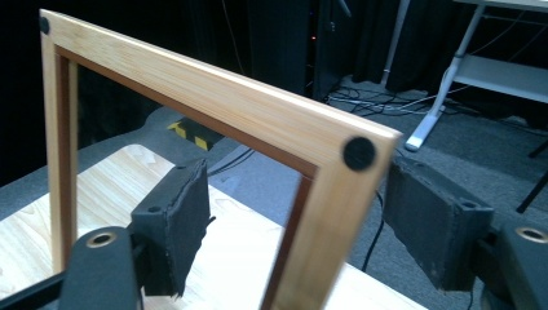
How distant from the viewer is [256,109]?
84 mm

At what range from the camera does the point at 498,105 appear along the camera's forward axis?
1631 mm

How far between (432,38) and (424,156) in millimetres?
758

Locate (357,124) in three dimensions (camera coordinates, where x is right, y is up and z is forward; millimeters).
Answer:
(25, 9, 84)

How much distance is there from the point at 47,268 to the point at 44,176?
131.1 centimetres

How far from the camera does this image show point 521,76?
4.566 feet

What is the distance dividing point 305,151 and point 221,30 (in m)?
1.372

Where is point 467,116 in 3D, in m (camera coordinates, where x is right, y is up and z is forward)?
(1.166, 0.229, 1.680)

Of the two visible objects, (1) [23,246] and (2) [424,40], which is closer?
(1) [23,246]

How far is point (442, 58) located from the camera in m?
1.673

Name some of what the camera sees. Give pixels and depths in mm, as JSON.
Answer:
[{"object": "lid", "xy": [213, 105], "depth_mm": 93}]

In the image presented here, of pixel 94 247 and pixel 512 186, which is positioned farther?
pixel 512 186

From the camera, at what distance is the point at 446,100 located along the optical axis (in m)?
1.771

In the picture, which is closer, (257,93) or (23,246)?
(257,93)

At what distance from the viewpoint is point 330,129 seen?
8.8cm

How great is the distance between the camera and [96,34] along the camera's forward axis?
15.5 cm

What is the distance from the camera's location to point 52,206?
229 mm

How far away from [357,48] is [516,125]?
3.406 feet
